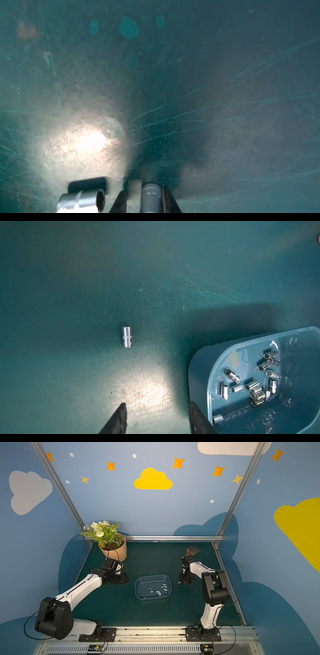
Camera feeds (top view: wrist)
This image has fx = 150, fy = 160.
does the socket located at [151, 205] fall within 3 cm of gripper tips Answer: yes
